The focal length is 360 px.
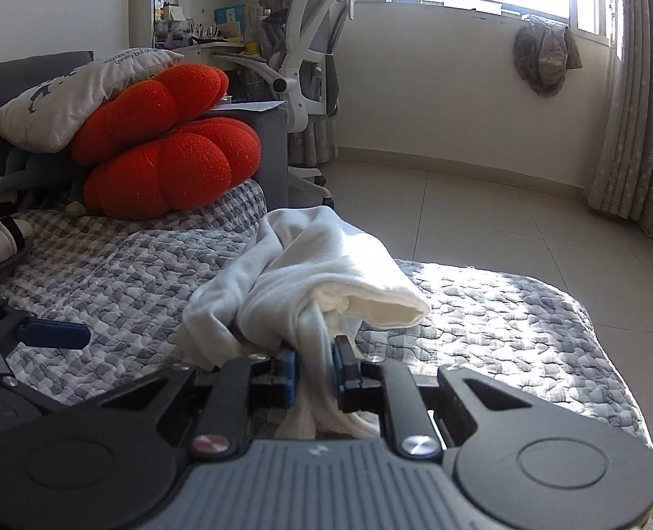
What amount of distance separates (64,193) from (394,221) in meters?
1.236

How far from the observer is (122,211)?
0.514m

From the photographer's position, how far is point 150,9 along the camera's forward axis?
1.034 metres

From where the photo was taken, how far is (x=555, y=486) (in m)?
0.040

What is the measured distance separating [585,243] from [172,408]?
184.4 centimetres

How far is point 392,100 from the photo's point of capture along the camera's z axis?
6.608 ft

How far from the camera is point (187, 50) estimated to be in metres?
1.090

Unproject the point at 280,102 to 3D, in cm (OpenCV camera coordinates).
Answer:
(-11.2, -40.2, 81.3)

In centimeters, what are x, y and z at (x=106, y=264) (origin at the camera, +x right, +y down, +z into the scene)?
(-29.5, 0.1, 41.3)

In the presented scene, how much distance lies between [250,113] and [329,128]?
1380 mm

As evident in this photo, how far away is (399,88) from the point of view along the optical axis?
6.433ft

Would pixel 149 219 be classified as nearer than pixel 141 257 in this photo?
No

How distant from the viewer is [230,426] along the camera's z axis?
2.46 inches

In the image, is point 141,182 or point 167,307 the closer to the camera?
point 167,307

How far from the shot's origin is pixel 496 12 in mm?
1548

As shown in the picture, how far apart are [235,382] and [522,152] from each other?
230.2 centimetres

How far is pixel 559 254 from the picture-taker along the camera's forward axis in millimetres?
1292

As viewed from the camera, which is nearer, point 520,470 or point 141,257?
point 520,470

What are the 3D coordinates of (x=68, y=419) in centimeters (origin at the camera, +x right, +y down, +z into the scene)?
(-5.2, 3.2, 5.3)

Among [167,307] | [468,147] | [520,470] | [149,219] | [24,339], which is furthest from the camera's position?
[468,147]

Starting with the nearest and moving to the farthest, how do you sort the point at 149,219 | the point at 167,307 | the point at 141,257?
the point at 167,307, the point at 141,257, the point at 149,219

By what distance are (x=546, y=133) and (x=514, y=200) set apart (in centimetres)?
53.0

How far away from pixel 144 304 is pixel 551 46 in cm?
224.1
